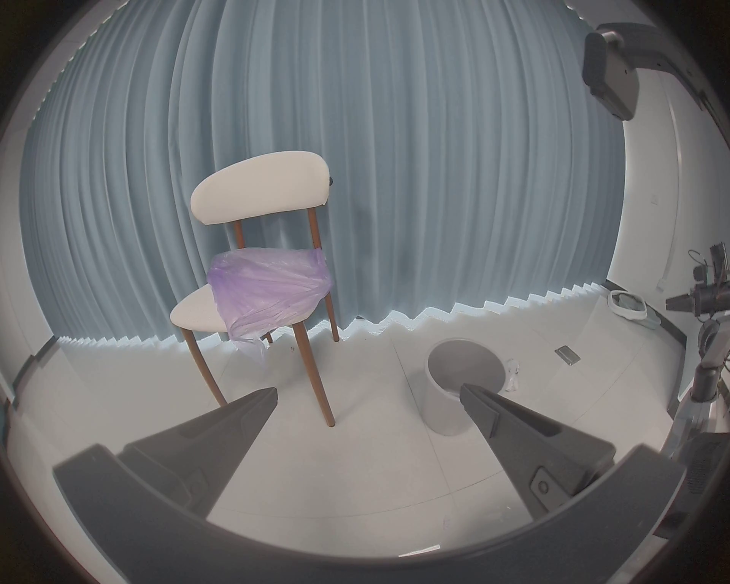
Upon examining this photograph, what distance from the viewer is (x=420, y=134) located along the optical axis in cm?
62.8

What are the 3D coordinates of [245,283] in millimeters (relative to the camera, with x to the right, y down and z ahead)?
(-268, -20, 404)

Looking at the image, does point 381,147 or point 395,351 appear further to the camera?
point 395,351

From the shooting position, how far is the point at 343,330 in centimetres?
100.6

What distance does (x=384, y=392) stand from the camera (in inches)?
26.33

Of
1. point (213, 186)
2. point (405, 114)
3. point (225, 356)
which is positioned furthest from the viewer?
point (225, 356)

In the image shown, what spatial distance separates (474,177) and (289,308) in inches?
36.57

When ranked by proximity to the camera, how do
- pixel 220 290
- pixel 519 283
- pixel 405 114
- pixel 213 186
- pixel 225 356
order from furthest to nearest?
pixel 519 283 → pixel 225 356 → pixel 405 114 → pixel 213 186 → pixel 220 290

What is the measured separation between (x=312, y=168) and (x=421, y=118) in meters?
0.53

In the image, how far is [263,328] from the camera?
1.033ft

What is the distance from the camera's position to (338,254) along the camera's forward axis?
31.56 inches

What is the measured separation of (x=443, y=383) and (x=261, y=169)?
3.026ft

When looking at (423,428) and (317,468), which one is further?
(423,428)

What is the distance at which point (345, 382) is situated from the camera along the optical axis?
28.32 inches

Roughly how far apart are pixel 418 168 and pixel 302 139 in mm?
470

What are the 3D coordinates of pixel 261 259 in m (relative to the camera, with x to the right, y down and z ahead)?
(-0.265, -0.084, 0.468)

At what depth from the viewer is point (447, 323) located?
1.01 meters

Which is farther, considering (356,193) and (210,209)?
(356,193)

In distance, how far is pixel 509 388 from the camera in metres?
0.60

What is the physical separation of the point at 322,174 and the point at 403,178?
0.39 m

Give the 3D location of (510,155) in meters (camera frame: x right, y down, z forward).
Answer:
(0.701, -0.660, 0.688)

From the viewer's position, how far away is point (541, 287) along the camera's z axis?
1080mm

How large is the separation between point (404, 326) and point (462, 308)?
409 millimetres
